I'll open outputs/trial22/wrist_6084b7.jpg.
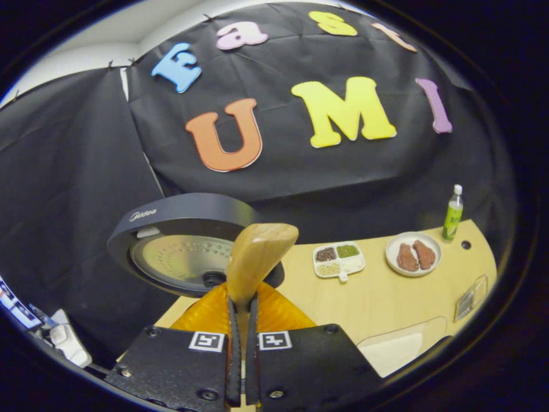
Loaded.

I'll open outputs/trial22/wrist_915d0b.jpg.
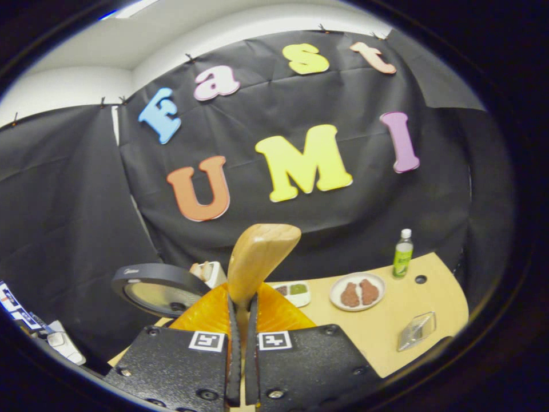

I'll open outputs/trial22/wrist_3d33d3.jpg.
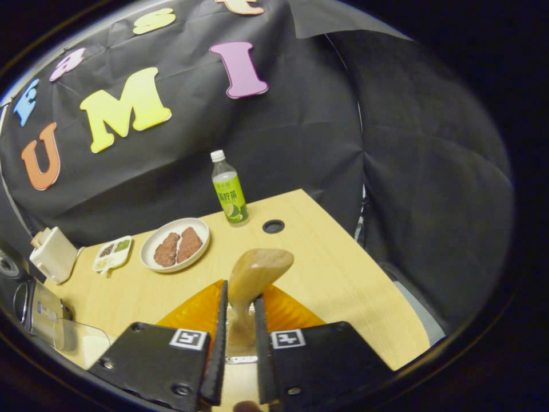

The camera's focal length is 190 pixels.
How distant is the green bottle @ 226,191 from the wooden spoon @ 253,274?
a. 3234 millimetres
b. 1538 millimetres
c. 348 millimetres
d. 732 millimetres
c

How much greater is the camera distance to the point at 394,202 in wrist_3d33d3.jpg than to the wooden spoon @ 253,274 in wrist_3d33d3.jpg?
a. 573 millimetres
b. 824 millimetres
a

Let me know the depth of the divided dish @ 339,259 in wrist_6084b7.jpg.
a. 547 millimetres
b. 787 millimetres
a

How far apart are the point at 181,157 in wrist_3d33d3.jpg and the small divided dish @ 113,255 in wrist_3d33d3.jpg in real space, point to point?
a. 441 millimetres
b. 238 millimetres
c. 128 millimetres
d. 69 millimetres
a

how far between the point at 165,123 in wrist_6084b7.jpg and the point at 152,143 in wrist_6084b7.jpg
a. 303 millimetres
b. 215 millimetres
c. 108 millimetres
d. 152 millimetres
c

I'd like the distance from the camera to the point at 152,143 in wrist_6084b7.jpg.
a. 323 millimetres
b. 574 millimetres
b

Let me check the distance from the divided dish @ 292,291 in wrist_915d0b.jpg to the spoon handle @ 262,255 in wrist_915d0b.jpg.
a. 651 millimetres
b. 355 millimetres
a

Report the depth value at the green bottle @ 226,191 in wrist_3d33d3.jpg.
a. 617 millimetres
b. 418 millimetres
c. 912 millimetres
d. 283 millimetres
b

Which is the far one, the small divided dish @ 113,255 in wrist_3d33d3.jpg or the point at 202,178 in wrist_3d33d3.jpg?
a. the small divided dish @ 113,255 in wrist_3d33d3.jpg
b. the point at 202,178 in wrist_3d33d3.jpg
b

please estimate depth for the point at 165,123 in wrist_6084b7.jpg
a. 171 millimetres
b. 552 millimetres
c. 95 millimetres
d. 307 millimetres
b

